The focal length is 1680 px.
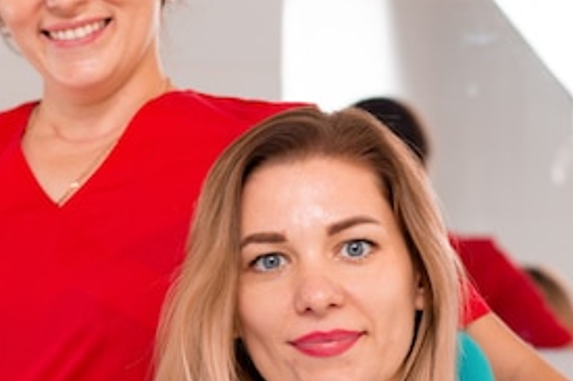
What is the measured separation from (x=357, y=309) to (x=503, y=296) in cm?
83

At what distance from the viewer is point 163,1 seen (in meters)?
1.65

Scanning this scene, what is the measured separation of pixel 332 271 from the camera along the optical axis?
4.56 feet

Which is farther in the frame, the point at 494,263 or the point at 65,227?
the point at 494,263

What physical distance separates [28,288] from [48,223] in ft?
0.22

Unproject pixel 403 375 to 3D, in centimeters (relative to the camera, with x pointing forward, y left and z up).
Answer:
(144, -10, -16)

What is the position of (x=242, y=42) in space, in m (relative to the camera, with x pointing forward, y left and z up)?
(2.27, 0.06, 0.20)

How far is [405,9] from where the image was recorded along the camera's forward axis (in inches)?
88.3

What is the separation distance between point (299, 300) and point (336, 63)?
0.91 m

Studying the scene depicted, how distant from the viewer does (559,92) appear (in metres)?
2.21

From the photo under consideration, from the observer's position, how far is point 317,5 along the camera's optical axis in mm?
2265

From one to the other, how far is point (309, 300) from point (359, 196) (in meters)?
0.11

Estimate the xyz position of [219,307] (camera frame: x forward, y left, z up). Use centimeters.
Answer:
(143, 6, -10)

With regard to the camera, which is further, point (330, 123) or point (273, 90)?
point (273, 90)

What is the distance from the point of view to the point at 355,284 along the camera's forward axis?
1.39 meters

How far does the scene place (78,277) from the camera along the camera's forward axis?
4.93 feet

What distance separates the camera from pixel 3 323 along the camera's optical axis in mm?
1515

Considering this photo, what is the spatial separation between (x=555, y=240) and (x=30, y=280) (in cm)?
89

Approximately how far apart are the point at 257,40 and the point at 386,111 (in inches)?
8.0

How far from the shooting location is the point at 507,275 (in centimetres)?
219
